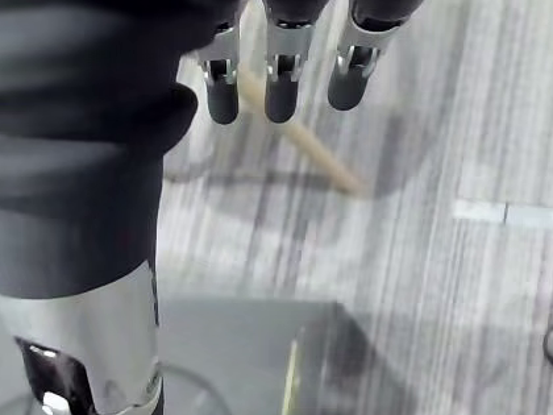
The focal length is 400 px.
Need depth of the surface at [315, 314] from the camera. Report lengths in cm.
About 58.3cm.
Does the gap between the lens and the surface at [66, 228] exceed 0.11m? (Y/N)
N.
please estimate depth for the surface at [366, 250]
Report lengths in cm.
About 60.5cm.
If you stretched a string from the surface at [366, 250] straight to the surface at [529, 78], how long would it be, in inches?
About 12.2in.
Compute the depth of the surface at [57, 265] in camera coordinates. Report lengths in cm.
About 5.9cm.
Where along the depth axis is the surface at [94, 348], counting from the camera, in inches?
About 2.7in.
